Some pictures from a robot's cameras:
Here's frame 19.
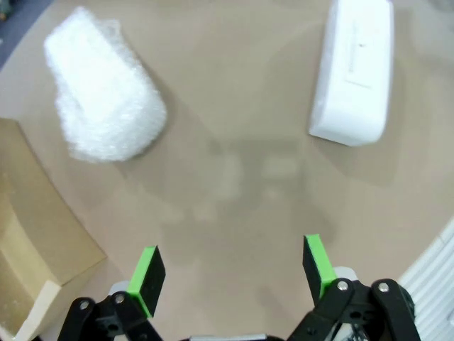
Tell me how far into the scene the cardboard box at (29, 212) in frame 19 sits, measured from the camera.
Somewhere near 0.198 m.
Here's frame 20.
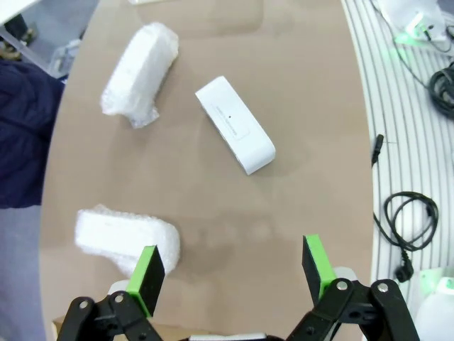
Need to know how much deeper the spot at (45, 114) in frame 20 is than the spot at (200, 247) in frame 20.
Roughly 0.123 m.
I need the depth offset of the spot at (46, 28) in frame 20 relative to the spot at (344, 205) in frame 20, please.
It's 1.396 m deeper.
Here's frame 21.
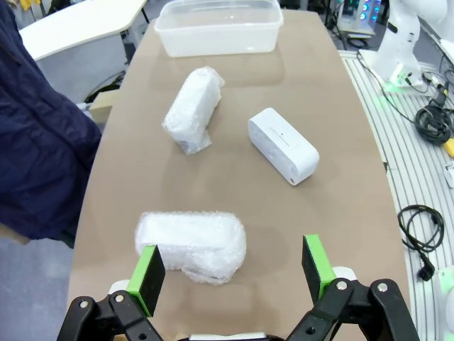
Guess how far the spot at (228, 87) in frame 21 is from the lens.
Approximately 0.579 m.
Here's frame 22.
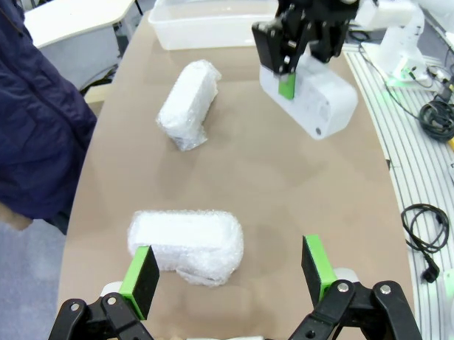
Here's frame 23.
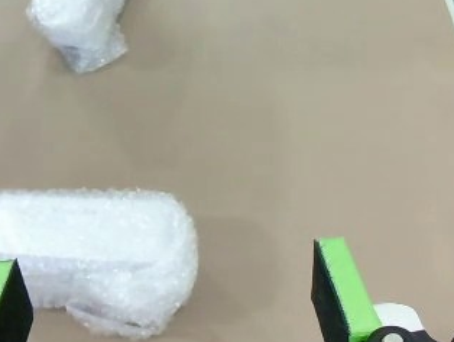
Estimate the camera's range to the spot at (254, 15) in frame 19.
About 0.236 m from the camera.
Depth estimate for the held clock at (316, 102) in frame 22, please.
0.287 m from the camera.
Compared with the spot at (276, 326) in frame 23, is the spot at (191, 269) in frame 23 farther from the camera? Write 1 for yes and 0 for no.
0
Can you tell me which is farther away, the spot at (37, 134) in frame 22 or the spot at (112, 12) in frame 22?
That would be the spot at (112, 12) in frame 22.
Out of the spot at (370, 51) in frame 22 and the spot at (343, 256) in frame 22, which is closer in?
That's the spot at (343, 256) in frame 22.
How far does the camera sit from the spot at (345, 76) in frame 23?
Roughly 0.486 m.
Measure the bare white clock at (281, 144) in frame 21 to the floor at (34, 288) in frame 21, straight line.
1.755 m or so.
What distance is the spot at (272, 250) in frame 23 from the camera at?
It's about 0.418 m away.
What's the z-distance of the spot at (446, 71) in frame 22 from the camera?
Estimated at 0.797 m.
